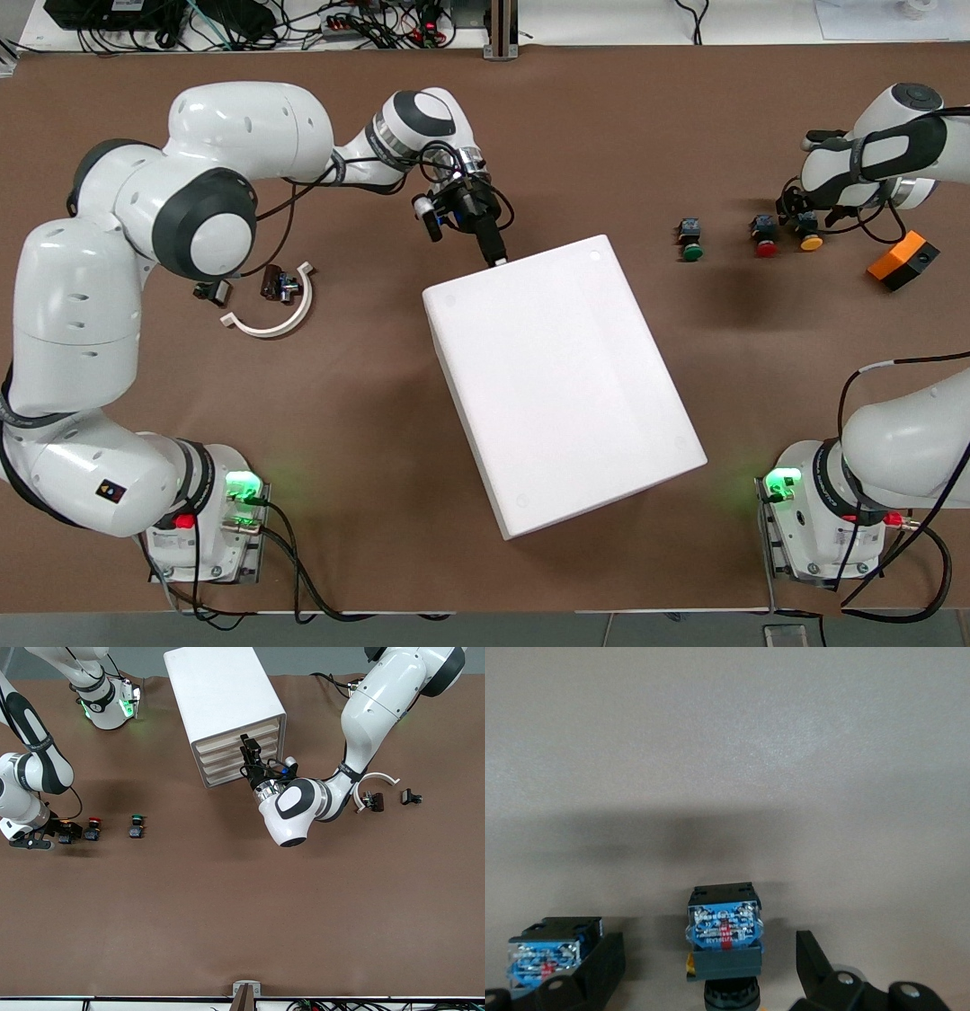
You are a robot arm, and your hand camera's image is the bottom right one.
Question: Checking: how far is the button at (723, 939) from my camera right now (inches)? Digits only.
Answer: 5.5

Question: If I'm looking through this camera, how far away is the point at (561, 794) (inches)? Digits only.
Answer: 6.0

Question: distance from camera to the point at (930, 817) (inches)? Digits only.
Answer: 6.2

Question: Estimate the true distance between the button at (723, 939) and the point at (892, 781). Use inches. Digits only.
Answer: 4.7

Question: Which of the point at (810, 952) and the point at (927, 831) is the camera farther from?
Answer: point at (927, 831)

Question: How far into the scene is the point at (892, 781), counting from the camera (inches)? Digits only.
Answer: 6.1

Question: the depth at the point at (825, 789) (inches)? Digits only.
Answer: 6.1

